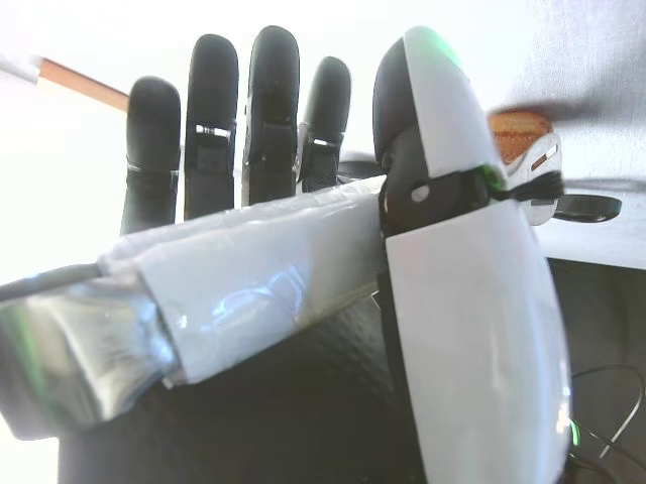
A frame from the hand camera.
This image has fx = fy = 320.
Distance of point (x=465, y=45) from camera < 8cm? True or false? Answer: False.
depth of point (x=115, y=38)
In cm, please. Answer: 17.8
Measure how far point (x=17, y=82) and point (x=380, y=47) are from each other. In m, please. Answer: 0.314
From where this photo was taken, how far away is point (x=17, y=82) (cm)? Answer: 25.5
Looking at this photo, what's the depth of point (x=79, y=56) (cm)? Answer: 20.6
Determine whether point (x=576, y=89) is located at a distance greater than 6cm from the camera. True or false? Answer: True.
